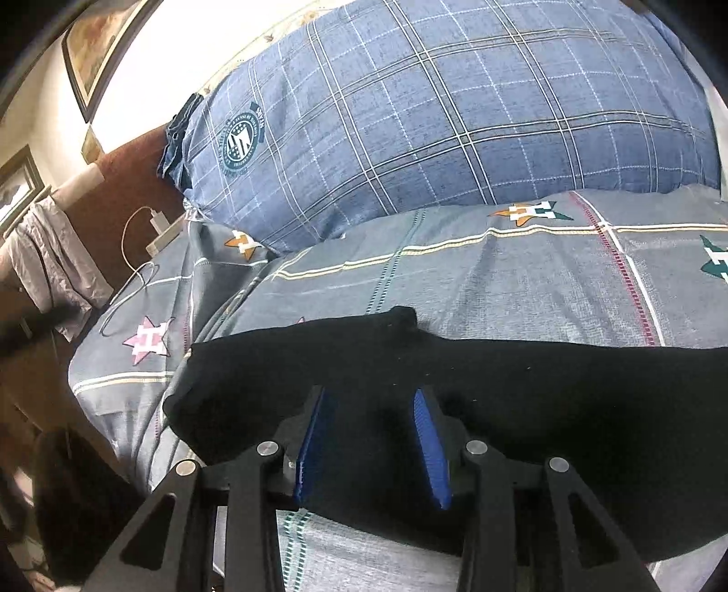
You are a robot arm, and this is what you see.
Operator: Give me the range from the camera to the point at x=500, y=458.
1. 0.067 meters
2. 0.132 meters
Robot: 1.
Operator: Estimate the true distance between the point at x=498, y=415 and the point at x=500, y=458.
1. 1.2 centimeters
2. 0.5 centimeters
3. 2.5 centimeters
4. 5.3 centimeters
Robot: 4.
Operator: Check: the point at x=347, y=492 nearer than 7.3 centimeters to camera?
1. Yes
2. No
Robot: 2.
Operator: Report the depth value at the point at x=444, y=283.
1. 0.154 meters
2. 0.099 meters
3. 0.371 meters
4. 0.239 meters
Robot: 4.
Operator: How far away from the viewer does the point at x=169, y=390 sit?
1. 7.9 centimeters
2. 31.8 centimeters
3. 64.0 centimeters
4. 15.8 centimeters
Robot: 2.
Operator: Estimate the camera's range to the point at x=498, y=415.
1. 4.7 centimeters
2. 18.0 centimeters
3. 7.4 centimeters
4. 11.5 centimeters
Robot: 4.
